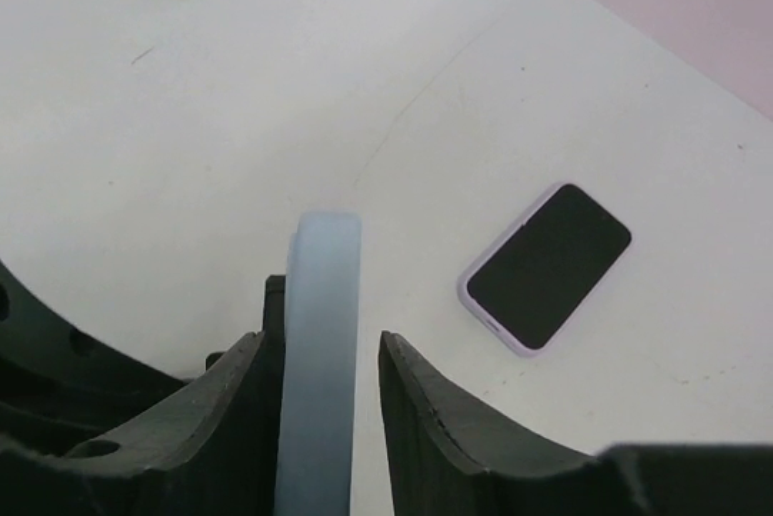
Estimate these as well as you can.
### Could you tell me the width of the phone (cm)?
7.4 centimetres.

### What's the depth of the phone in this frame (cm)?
41.5 centimetres.

